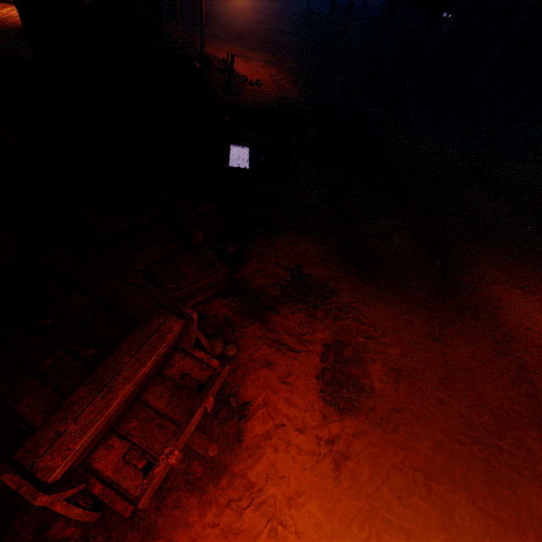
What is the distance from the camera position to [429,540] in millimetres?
3238

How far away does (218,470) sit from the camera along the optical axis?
3225 mm

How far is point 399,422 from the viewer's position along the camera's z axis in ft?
13.2

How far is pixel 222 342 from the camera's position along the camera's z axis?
13.3ft

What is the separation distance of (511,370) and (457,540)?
3.06m

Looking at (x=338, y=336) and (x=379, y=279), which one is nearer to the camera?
(x=338, y=336)

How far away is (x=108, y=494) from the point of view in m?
2.22

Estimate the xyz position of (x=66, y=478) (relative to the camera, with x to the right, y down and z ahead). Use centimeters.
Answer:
(-158, 161, 210)

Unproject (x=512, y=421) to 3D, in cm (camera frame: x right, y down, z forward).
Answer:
(389, 242, 436)

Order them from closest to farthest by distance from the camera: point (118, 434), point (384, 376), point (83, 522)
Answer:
point (118, 434), point (83, 522), point (384, 376)

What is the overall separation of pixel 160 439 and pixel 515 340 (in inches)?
260

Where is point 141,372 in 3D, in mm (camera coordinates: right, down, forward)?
(-1141, 894, 2395)

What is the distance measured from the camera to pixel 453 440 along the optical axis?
13.1 feet

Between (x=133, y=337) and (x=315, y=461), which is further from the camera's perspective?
(x=315, y=461)

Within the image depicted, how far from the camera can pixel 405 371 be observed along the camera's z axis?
453 cm

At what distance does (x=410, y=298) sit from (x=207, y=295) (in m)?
4.09

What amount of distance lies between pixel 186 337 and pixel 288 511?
2.36 metres

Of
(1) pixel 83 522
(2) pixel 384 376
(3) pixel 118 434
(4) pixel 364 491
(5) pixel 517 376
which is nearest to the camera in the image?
(3) pixel 118 434

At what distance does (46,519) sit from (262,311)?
3.44 meters

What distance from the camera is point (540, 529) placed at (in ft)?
11.6

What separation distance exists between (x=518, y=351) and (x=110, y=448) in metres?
6.88

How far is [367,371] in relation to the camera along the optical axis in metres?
4.42

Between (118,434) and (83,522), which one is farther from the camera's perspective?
(83,522)
